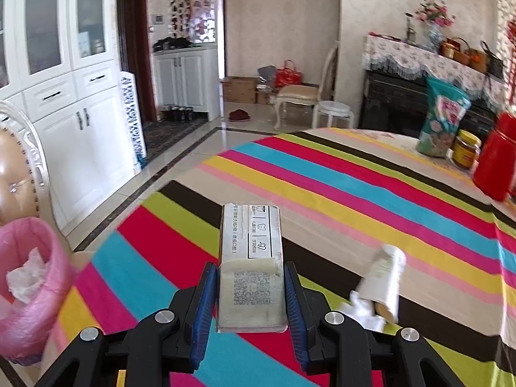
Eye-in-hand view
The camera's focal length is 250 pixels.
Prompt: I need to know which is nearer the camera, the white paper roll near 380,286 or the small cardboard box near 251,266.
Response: the small cardboard box

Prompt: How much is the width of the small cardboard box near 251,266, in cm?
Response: 3.0 centimetres

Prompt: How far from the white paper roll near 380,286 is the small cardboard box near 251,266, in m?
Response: 0.198 metres

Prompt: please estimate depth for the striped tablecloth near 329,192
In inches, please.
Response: 17.7 inches

